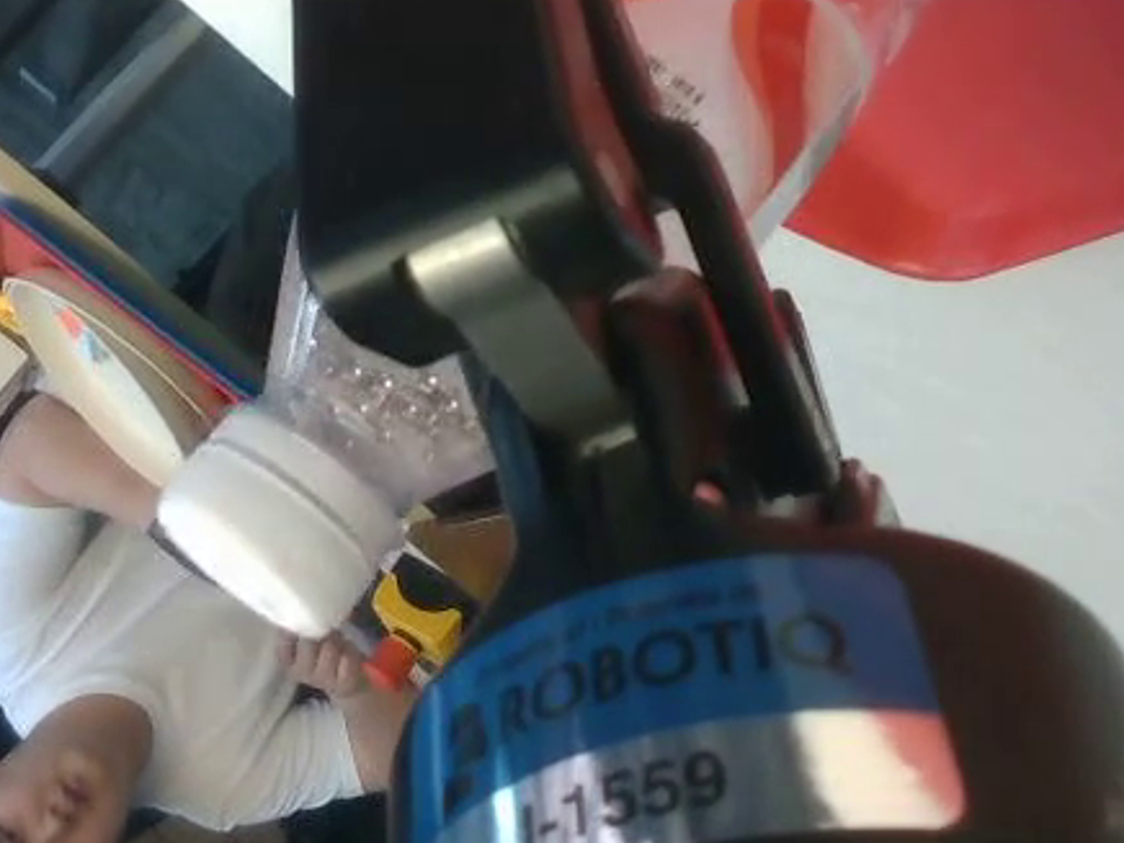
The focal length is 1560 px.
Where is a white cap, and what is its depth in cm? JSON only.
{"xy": [264, 509], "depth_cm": 21.6}
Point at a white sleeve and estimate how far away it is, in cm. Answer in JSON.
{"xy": [27, 547], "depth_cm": 180.0}
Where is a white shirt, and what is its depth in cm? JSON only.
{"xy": [73, 612], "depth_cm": 185.6}
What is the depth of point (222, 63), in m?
2.560
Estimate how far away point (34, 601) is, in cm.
183.3
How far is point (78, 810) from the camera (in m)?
1.747
